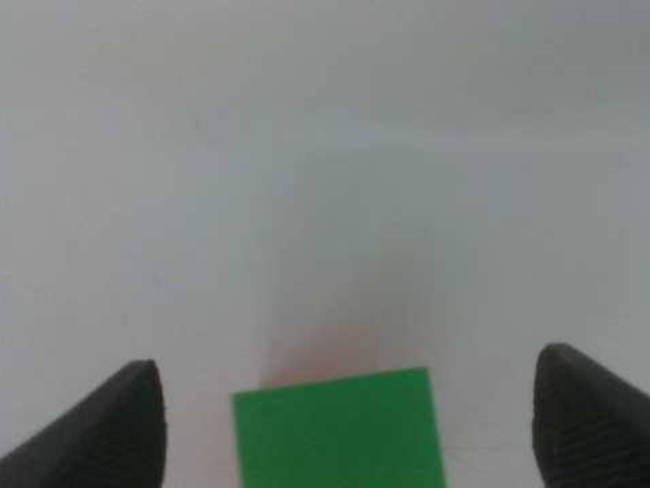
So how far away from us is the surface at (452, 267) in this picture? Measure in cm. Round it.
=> 25 centimeters
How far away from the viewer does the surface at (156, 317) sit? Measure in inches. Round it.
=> 9 inches
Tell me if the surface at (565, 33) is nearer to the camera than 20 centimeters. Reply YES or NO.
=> NO
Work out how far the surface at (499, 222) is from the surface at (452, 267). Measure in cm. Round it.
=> 3 centimeters
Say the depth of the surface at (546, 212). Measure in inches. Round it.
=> 10 inches
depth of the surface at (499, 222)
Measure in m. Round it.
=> 0.26 meters
